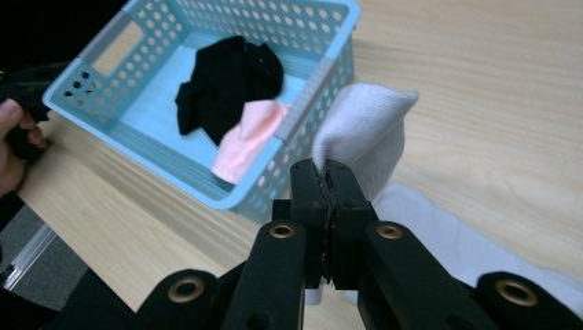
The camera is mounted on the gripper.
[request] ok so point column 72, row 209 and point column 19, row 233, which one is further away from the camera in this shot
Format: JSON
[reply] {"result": "point column 19, row 233"}
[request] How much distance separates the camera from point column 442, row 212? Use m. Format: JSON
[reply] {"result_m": 0.239}
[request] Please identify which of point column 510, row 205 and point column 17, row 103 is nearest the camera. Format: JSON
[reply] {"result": "point column 510, row 205"}
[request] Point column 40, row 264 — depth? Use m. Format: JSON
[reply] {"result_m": 1.111}
